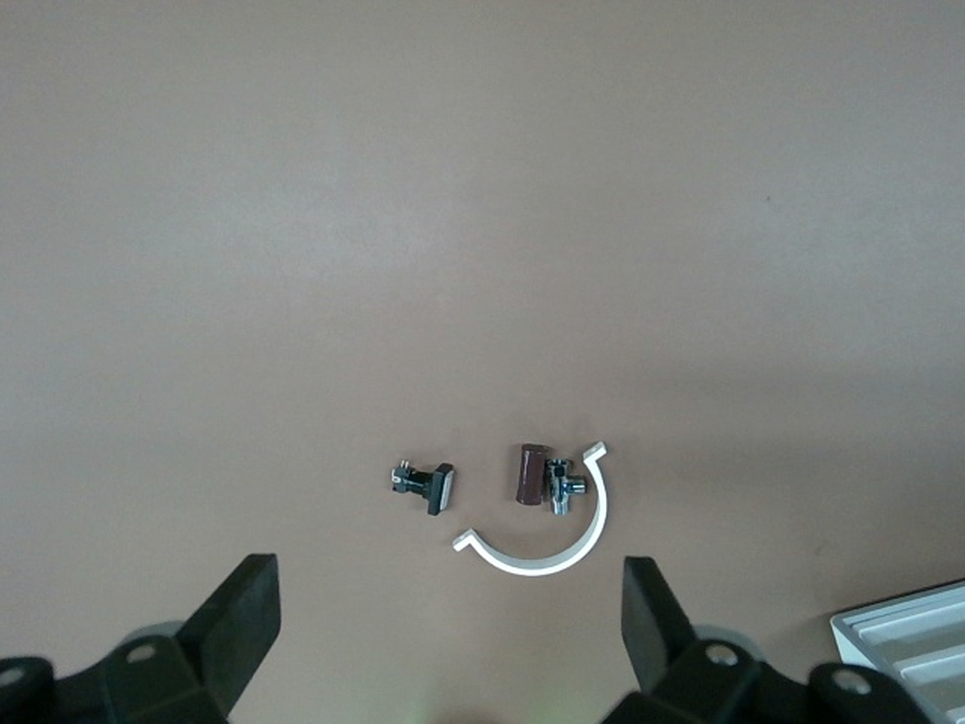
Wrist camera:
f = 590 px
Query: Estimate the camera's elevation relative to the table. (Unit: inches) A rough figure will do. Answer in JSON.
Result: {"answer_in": 25}
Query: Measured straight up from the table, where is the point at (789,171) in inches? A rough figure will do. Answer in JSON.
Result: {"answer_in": 0}
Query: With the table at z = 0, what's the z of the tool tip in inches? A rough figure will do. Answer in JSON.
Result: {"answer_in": 19}
